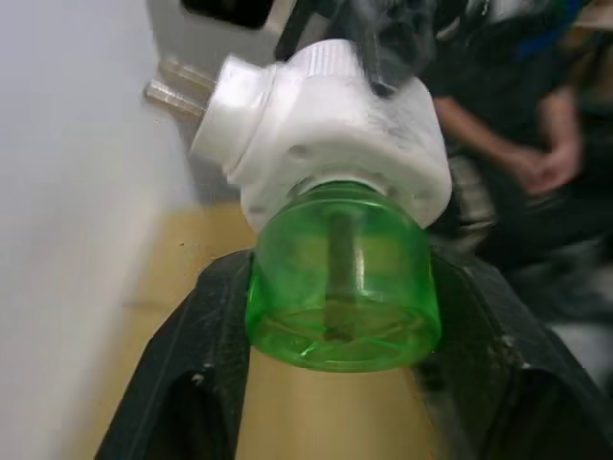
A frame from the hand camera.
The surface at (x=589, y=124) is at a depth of 852 mm.
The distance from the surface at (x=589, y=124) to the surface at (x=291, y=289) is 1051 mm.
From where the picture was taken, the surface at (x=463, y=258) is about 79 mm away.
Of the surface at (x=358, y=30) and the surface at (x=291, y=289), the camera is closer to the surface at (x=291, y=289).
